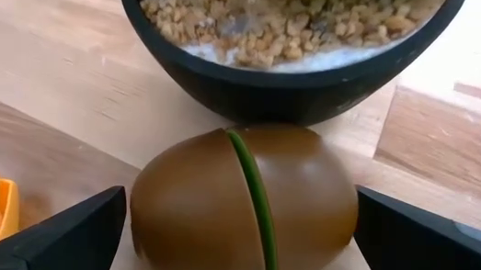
Under 2.4 cm from my fingertips to the brown kiwi? -> no
